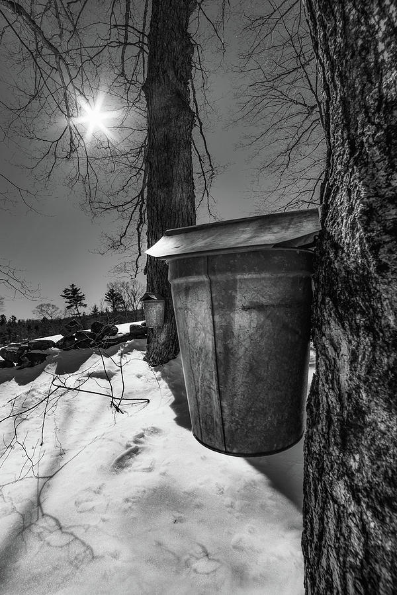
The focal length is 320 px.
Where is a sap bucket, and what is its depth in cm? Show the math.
Position in the image: (245, 326)
Edge pixels: (241, 219), (249, 455)
Size in pixels = sqrt((249 - 241)**2 + (455 - 219)**2) = 236 px
Actual size ~ 36.1 cm
Distance = focal length * actual size / size in pixels = 320 * 36.1 / 236 = 48.9 cm
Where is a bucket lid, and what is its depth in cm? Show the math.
Position in the image: (240, 234)
Edge pixels: (146, 250), (319, 223)
Size in pixels = sqrt((319 - 146)**2 + (250 - 223)**2) = 175 px
Actual size ~ 24.0 cm
Distance = focal length * actual size / size in pixels = 320 * 24.0 / 175 = 43.9 cm
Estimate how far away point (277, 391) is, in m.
0.496
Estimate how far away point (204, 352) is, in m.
0.517
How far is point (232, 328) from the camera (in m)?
0.488
